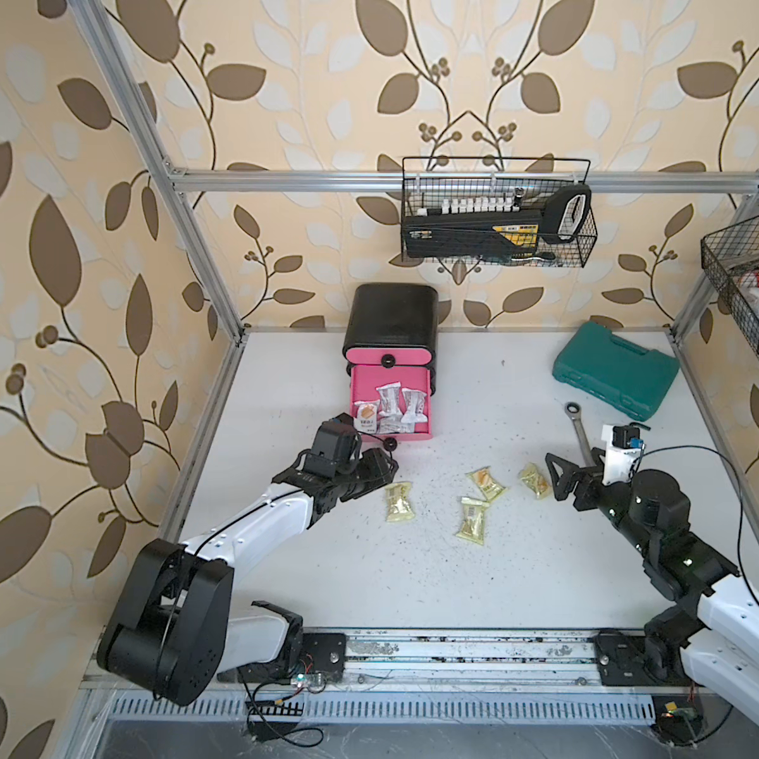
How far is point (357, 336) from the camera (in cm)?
100.1
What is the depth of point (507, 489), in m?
0.935
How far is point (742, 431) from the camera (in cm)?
102.3
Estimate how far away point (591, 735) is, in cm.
69.5
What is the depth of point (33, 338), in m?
0.647
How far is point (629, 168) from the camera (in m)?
0.922
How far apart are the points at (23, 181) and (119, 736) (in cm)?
81.3
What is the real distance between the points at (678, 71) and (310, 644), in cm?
114.6
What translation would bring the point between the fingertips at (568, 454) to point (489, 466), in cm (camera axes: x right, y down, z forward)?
-11.5, 5.4, 16.8
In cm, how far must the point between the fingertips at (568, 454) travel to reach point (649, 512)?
21.2
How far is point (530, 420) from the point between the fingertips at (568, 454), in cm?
24.6
